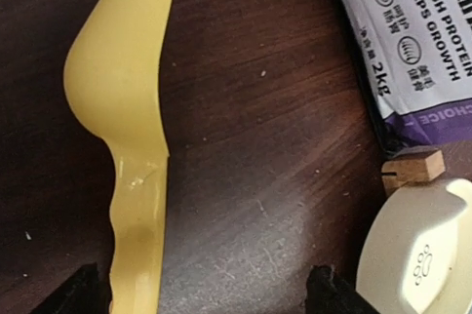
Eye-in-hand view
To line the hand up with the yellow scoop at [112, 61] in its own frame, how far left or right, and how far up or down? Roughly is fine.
3 cm to the left, 6 cm up
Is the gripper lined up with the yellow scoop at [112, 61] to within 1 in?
no
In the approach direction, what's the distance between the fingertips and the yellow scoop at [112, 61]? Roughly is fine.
5 cm
